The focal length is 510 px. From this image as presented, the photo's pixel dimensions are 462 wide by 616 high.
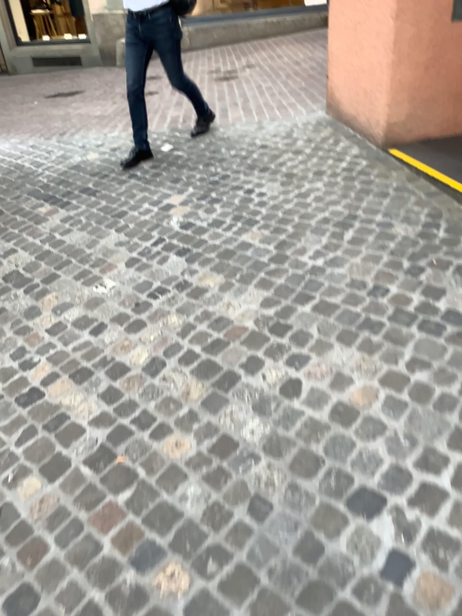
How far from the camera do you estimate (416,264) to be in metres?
2.22

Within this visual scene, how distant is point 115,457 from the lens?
5.54 ft

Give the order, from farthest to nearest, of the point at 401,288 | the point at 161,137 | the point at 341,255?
the point at 161,137
the point at 341,255
the point at 401,288

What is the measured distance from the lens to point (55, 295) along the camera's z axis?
8.22 feet

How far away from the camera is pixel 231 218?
2.80 m

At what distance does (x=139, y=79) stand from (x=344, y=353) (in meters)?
2.78

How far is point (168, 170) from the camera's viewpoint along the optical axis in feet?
11.3

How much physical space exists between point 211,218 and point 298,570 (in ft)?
6.31

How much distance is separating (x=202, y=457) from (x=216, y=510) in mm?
194

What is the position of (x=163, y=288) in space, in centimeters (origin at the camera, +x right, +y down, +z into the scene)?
(-31, -6, 241)

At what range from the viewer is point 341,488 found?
4.85ft

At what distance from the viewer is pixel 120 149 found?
3.91 meters

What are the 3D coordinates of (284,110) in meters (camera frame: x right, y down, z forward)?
(0.43, -1.53, 4.10)

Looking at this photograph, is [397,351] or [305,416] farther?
[397,351]

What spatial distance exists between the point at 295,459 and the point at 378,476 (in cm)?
25

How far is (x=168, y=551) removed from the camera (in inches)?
55.7

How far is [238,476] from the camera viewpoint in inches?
61.6

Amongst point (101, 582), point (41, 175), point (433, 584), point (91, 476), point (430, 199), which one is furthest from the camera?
point (41, 175)

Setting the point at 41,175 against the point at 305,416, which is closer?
the point at 305,416

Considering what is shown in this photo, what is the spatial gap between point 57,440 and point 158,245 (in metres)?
1.23

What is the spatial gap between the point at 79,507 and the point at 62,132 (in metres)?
3.72

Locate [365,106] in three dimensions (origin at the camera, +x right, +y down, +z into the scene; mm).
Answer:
(915, -1317, 3434)

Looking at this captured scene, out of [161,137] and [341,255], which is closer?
[341,255]
